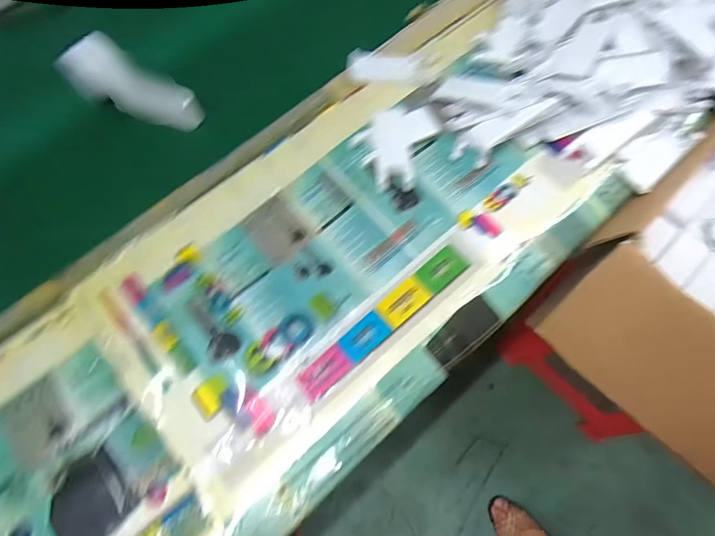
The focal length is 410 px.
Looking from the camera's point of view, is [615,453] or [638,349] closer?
[638,349]

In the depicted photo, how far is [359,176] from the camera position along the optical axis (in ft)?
1.558

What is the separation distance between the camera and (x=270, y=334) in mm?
430

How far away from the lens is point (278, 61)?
29.18 inches

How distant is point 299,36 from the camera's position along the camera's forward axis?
764 millimetres

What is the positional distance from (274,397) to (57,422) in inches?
8.21

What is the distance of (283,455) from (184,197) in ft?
0.967

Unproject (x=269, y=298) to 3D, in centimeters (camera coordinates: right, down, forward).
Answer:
(-9.0, 3.2, 44.4)

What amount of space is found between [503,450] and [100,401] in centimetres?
91.7

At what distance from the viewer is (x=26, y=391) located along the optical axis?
1.406 ft

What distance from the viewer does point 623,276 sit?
0.384 m

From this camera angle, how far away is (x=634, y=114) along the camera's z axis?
441 mm

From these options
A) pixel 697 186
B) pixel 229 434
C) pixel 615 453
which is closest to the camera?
pixel 229 434

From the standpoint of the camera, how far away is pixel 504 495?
985mm

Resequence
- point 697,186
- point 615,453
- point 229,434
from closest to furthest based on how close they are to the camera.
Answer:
1. point 229,434
2. point 697,186
3. point 615,453

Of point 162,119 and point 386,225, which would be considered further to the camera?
point 162,119

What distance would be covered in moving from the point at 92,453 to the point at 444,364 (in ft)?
1.112

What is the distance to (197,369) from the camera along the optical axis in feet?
1.391

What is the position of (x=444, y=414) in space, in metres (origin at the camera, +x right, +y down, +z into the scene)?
(0.229, 0.384, 1.063)

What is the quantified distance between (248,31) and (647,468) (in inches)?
50.50

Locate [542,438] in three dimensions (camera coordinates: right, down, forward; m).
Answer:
(0.472, 0.433, 1.012)

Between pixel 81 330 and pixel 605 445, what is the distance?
43.94 inches

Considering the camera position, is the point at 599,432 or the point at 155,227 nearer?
the point at 155,227
